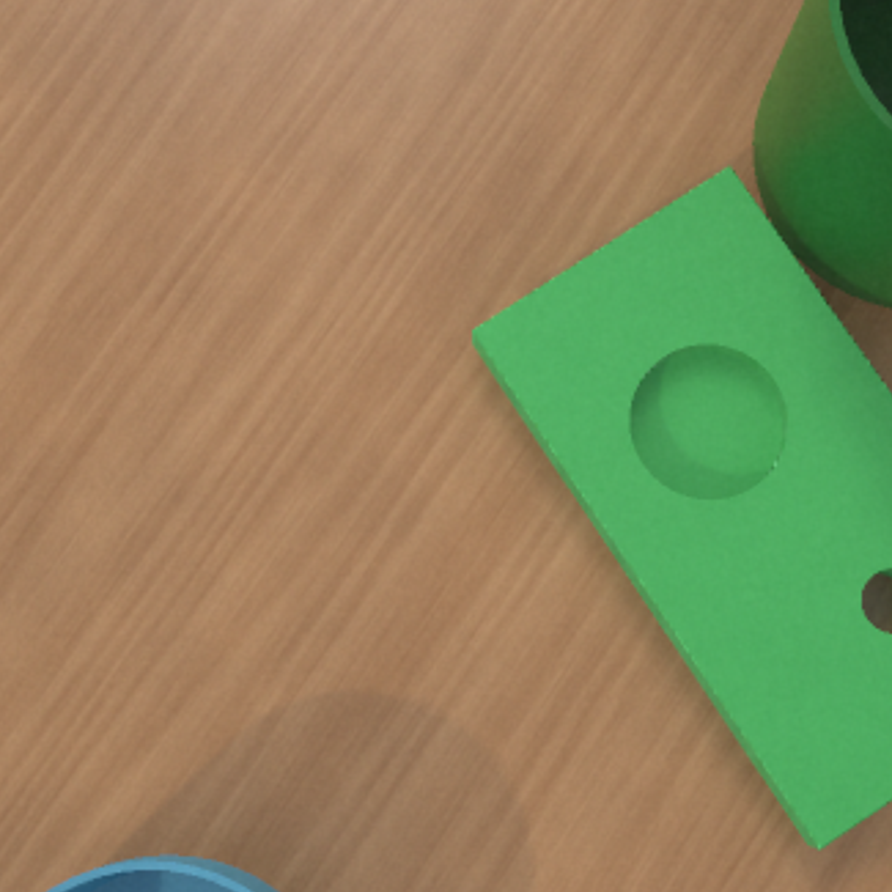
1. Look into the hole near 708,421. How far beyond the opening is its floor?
0.6 cm
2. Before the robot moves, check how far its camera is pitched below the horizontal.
80 deg
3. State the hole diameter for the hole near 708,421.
3.7 cm
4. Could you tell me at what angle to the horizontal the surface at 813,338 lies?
0 deg
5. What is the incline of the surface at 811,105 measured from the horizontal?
90 deg
